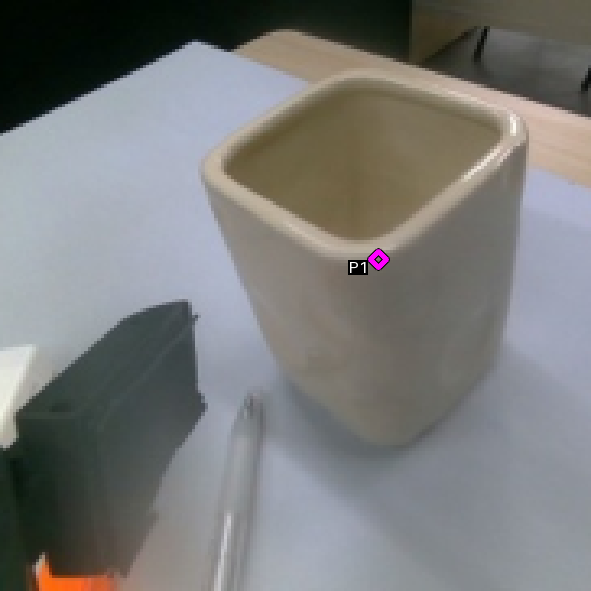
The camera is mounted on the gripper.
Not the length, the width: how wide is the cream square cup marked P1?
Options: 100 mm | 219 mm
100 mm
